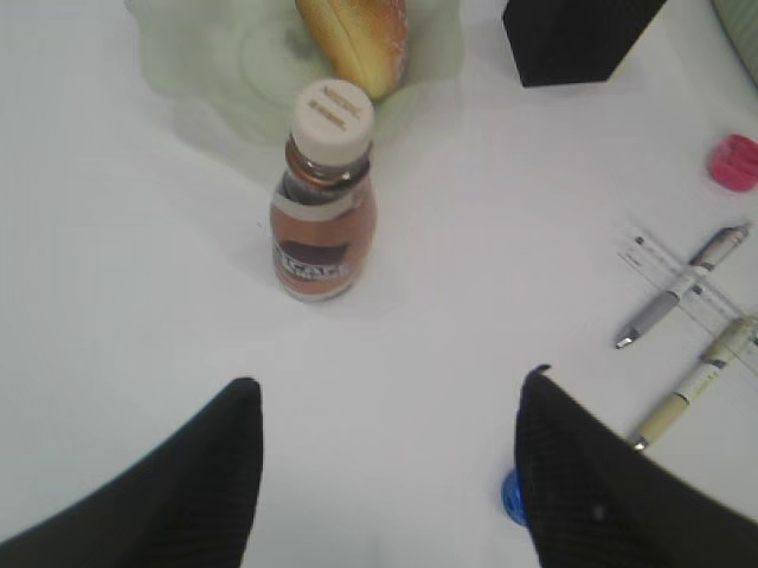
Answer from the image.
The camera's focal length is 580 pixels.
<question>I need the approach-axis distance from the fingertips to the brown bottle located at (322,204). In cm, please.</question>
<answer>15.2 cm</answer>
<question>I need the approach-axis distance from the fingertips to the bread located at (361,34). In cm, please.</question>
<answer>30.9 cm</answer>
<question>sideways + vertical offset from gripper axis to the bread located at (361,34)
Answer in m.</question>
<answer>Left 0.016 m, up 0.076 m</answer>
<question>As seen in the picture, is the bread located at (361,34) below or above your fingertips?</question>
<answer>Above</answer>
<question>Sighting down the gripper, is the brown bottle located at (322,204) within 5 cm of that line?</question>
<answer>Yes</answer>
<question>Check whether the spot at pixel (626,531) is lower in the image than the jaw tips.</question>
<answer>Yes</answer>
